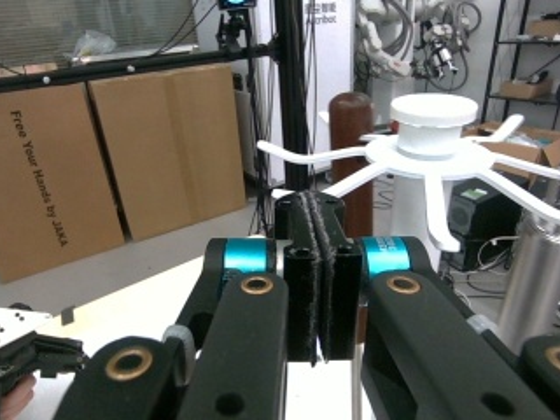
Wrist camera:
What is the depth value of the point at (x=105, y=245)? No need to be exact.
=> 2.1 m
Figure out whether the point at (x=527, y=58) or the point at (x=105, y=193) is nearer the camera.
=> the point at (x=105, y=193)
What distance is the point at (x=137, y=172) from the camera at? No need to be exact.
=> 2.0 m
